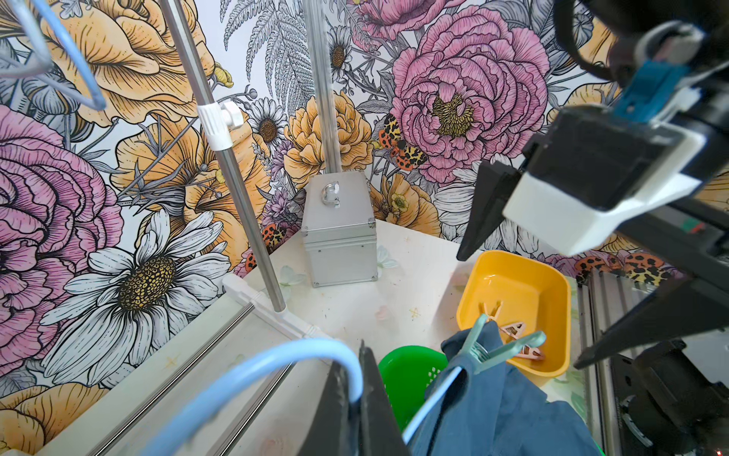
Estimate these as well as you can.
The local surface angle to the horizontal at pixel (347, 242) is 88 degrees.
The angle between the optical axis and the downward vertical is 54 degrees.
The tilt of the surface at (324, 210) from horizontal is 2 degrees.
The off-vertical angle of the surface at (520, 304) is 86 degrees.
